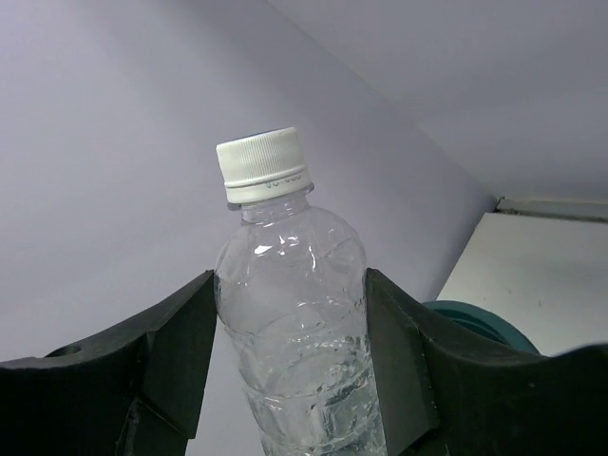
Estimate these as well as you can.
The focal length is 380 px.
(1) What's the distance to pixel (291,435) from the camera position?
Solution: 6.0 in
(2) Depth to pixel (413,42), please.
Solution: 18.8 in
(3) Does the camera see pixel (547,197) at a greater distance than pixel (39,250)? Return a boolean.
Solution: true
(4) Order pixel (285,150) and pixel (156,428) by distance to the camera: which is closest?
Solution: pixel (156,428)
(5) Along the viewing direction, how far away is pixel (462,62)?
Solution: 18.3 in
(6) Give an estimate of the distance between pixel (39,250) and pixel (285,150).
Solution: 19.2 in
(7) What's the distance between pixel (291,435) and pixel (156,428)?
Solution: 3.2 in
